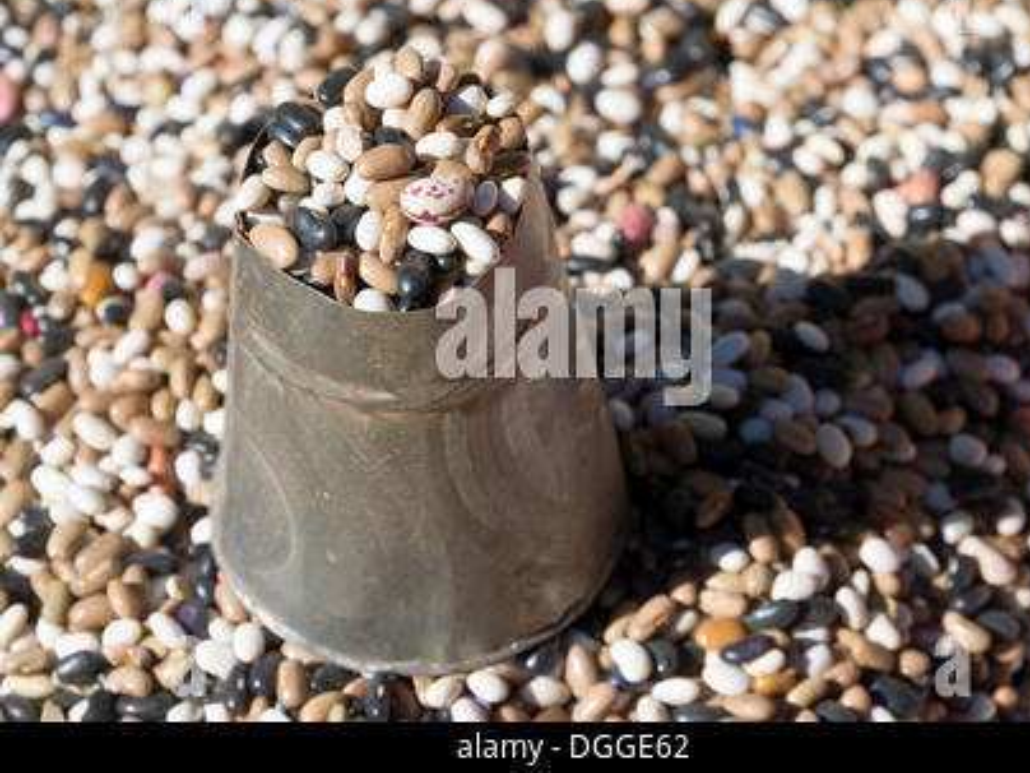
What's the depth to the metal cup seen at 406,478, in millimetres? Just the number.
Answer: 579
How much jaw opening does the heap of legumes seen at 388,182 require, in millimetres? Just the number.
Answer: 69
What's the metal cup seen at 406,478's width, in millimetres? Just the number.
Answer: 112
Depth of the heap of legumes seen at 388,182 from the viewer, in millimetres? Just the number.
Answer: 549
